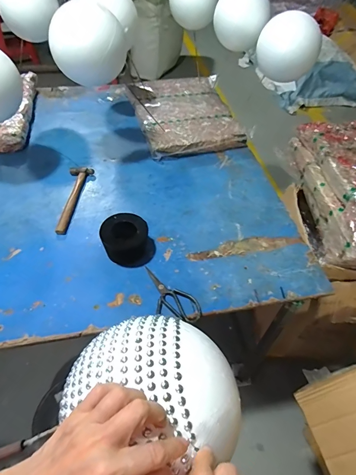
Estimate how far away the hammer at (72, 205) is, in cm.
96.3
